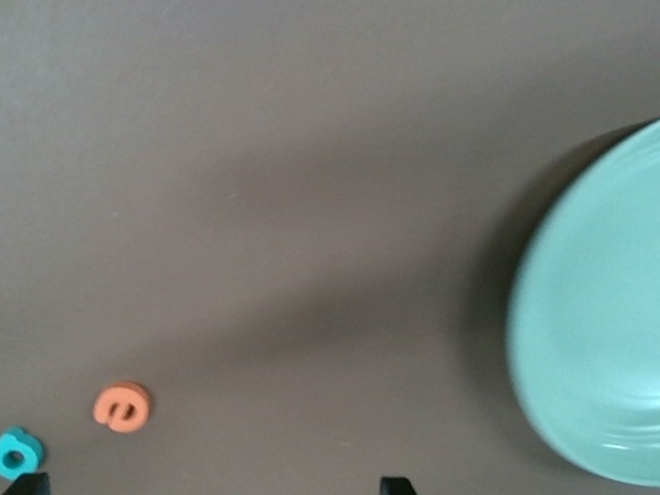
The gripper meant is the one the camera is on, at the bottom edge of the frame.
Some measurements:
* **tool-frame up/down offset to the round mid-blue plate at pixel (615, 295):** up 1.6 inches
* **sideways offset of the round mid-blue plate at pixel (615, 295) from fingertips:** right 7.6 inches
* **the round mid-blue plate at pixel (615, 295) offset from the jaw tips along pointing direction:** 4.9 inches
